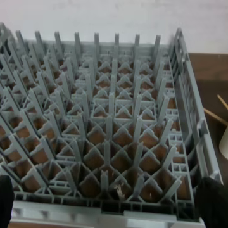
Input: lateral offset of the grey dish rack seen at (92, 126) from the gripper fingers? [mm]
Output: Left by 29 millimeters.
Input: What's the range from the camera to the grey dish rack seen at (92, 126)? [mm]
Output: 442 millimeters.
